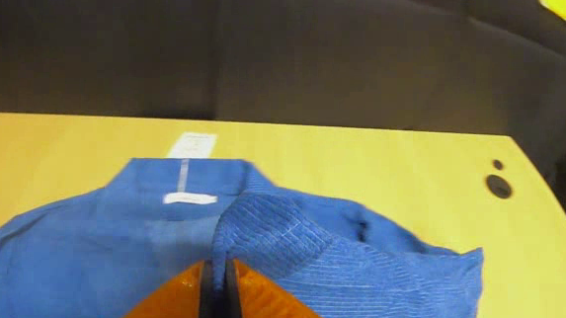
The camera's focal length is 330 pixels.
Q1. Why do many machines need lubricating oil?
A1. Oil reduces friction and wear between their moving parts.

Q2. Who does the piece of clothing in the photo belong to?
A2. I can't tell from the photo who owns it.

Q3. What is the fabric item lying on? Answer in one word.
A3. Table

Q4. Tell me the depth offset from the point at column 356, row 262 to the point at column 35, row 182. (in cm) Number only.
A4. 11.6

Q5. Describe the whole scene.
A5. A blue garment lies spread on a yellowish, wood-coloured tabletop, with a dark surface running along the back. Orange and black gripper fingers reach in from the bottom edge, in front of the fabric. A dark round spot and a smaller one are visible on the right side of the tabletop.

